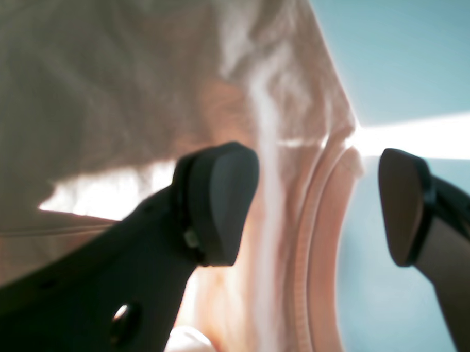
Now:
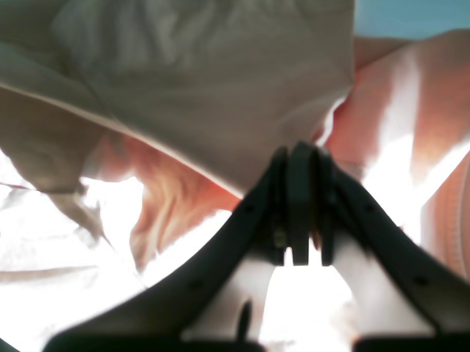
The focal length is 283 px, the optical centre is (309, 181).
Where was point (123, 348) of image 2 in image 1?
on the gripper
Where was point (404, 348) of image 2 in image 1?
on the gripper
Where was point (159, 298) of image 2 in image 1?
on the gripper
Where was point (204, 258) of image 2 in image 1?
on the gripper
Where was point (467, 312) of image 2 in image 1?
on the gripper
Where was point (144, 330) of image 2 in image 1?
on the gripper
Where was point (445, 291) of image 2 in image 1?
on the gripper
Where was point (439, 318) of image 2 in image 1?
on the gripper
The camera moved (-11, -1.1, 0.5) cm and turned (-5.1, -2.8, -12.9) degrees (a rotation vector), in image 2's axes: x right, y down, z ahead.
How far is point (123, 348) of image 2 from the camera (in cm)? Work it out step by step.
In image 1: it moves with the camera, so can't triangulate
Depth by eye ≈ 4.0 cm
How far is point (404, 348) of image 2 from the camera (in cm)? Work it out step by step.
In image 1: it moves with the camera, so can't triangulate
Depth by eye ≈ 4.1 cm
